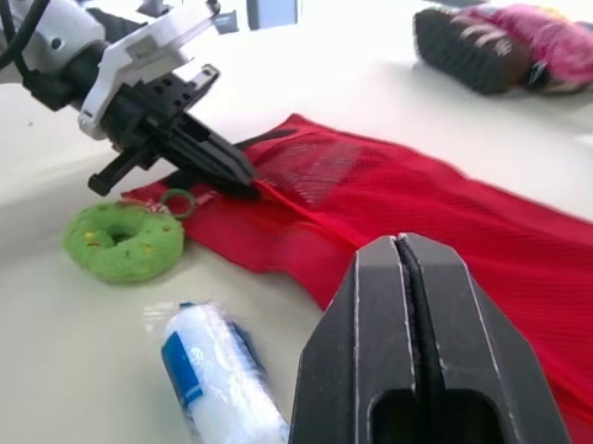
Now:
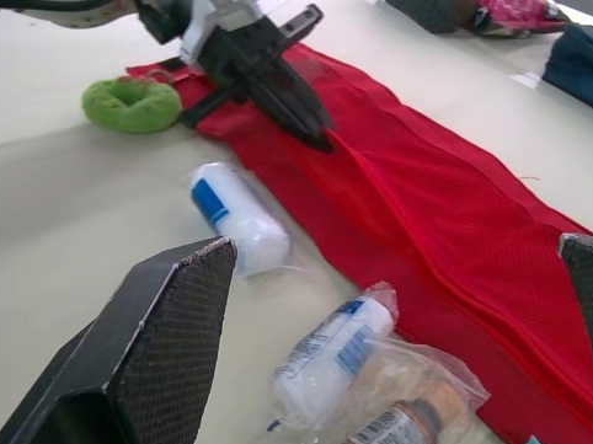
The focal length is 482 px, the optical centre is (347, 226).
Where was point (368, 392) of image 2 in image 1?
out of view
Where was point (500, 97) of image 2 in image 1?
[574, 169]
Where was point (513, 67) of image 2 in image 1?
[583, 126]
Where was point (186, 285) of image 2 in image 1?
on the gripper
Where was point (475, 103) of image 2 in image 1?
[544, 180]
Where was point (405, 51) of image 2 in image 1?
[450, 119]
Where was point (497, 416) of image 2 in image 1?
out of view
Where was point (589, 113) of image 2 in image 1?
out of view
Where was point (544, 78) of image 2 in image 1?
out of view
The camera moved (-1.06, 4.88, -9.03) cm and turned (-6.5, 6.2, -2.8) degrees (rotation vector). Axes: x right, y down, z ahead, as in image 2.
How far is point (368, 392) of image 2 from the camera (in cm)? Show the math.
Match in image 1: out of view, so can't triangulate
Depth ≈ 22.1 cm
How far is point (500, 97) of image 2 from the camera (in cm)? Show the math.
Match in image 1: (574, 169)
Lens distortion: small
Without the rotation = (574, 169) rotated by (6.5, -6.2, 2.8) degrees = (520, 126)
Parallax in y = 126 − 97 = 29 px
Pixels from centre = 126 − 226 = -100 px
Depth = (focal length × move down − pixels from centre × move ahead) ÷ parallax = (482 × 4.88 − (-100) × (-9.03)) ÷ 29 = (2352.16 − 903) ÷ 29 = 1449.16 ÷ 29 = 50.0 cm
